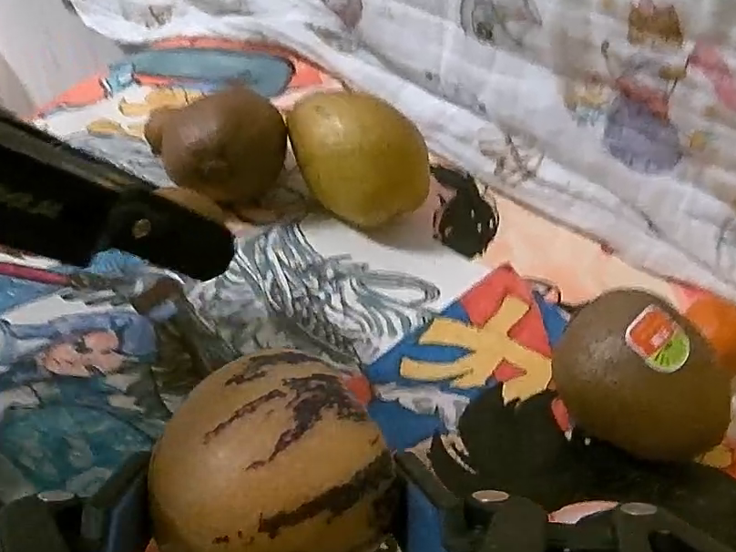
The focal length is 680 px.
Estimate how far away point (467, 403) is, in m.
0.222
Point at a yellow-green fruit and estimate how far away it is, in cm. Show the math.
Location: (359, 154)
Edge pixels: (303, 178), (417, 129)
Span in the image = √((417 − 303)² + (178 − 129)²) = 124 px
True span ≈ 5.4 cm
Depth = focal length × true span ÷ span in the image = 680 × 5.4 ÷ 124 = 29.6 cm
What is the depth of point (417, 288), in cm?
27.0
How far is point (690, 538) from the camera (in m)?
0.075
